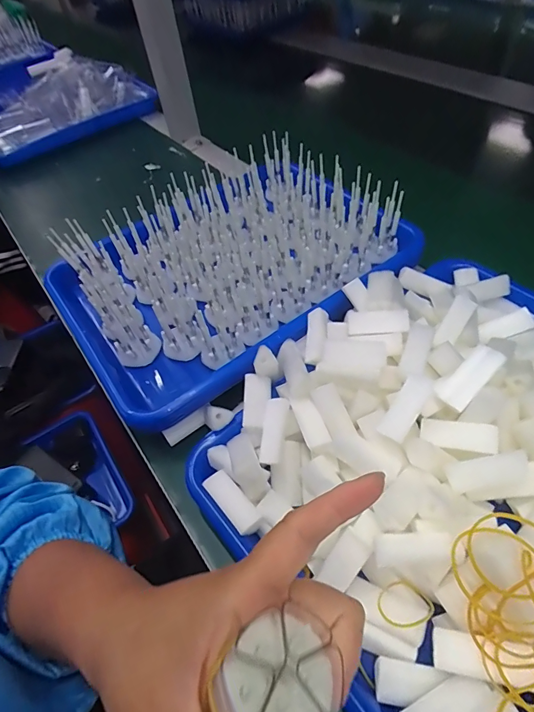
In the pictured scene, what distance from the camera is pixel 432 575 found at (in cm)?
22.6

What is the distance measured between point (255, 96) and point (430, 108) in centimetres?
47.8

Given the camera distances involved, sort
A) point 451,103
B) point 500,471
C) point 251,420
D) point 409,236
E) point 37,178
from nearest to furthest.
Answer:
1. point 500,471
2. point 251,420
3. point 409,236
4. point 37,178
5. point 451,103

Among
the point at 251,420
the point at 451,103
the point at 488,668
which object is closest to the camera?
the point at 488,668

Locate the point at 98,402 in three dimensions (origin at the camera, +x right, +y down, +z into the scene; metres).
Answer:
(-0.335, 0.093, 0.810)

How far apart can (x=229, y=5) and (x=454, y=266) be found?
945 mm

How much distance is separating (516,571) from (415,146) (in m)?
1.252

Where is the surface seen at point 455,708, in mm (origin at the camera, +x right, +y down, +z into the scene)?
(92, 173, 199)

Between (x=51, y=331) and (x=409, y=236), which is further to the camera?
(x=51, y=331)

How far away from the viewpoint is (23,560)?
25.1 cm

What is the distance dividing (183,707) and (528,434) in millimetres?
234

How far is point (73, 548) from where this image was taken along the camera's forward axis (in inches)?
10.15

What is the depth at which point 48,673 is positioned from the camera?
23.7 centimetres

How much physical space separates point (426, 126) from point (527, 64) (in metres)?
0.288

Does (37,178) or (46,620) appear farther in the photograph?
(37,178)

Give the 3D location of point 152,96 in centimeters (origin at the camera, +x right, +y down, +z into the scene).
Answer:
(-21.5, -48.6, 76.0)

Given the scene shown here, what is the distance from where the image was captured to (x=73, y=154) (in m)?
0.664

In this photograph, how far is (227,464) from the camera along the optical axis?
29.0 cm

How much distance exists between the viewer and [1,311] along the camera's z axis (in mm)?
1046

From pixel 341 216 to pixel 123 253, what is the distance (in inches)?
9.14

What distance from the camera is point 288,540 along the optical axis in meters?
0.169

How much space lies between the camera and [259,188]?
0.460 meters

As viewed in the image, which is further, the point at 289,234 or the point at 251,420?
the point at 289,234
